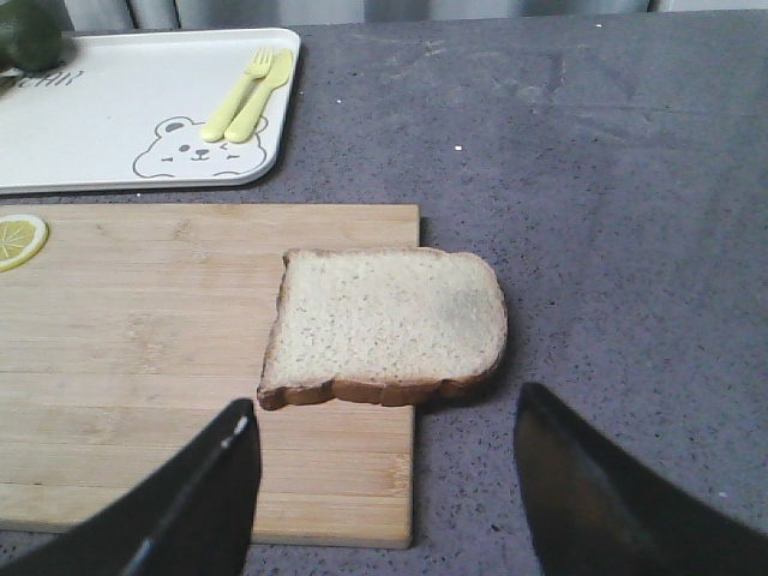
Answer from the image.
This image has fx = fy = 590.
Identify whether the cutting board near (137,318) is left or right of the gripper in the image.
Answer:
left
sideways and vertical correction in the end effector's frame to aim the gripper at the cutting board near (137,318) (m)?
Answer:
left: 0.158 meters, down: 0.087 meters
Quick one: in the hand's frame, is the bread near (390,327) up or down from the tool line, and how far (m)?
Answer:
down: 0.077 meters
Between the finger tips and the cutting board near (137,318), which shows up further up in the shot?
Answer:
the cutting board near (137,318)
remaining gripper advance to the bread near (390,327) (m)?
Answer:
roughly 0.211 meters
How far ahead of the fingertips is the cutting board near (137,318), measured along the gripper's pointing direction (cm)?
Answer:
roughly 24.2 centimeters
